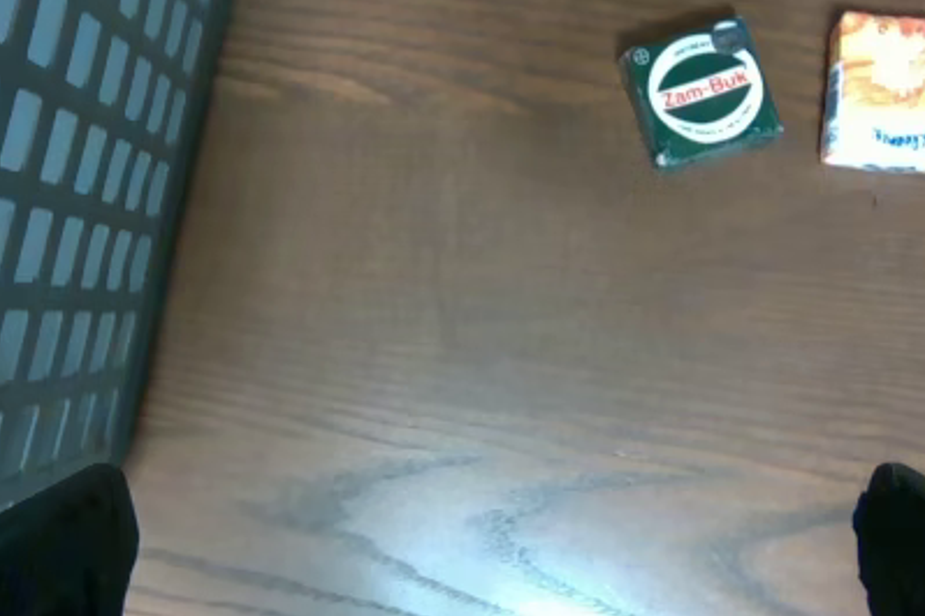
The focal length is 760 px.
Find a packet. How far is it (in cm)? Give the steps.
Position in the image: (886, 126)
Edge pixels: (883, 170), (897, 16)
Apparent span = √((897 - 883)² + (170 - 16)²) = 155 px
Physical span ≈ 7.8 cm
Depth = focal length · physical span / apparent span = 760 · 7.8 / 155 = 38.2 cm
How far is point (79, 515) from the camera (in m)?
0.087
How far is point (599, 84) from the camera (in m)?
0.401
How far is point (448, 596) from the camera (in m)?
0.374
